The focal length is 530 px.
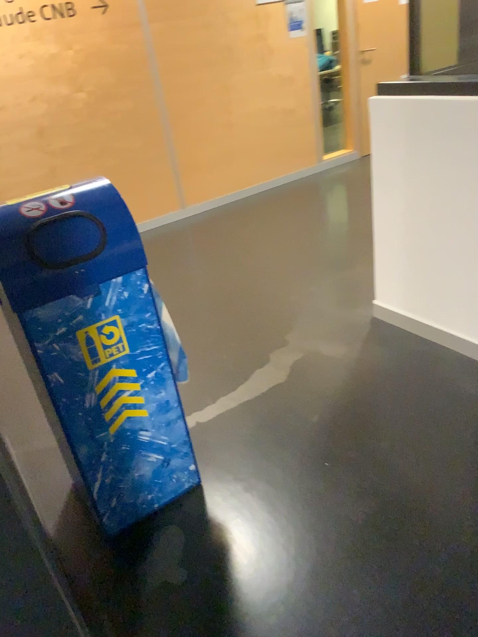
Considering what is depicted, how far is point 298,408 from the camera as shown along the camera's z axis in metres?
2.17

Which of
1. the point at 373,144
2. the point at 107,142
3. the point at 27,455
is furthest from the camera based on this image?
the point at 107,142

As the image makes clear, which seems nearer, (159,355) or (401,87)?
(159,355)

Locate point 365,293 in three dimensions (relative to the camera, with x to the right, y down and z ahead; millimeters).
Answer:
(722, -101, 2984)

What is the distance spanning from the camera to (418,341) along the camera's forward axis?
2467mm

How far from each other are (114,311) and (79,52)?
10.6 feet

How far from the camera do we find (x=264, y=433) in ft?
6.78

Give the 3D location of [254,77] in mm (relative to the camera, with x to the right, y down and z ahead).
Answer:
(150, -2187, 4938)

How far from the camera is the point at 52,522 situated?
1.82m

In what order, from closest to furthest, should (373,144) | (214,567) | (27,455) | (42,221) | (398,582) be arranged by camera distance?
(42,221) < (398,582) < (214,567) < (27,455) < (373,144)

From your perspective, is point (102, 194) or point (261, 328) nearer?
point (102, 194)

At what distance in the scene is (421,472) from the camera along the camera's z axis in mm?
1771

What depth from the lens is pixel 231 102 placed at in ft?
15.9

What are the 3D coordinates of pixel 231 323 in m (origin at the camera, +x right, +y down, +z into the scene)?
(-0.03, 0.06, 2.88)

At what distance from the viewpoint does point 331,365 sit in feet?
7.89

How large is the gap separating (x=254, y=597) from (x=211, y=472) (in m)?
0.51

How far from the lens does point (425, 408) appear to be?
6.74 ft

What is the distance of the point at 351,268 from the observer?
3.30 meters

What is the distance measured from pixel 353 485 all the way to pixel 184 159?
3.62 m

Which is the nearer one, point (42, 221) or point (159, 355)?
point (42, 221)

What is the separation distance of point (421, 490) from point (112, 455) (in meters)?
1.00

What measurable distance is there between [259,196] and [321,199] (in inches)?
25.6

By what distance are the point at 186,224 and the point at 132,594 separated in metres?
3.40
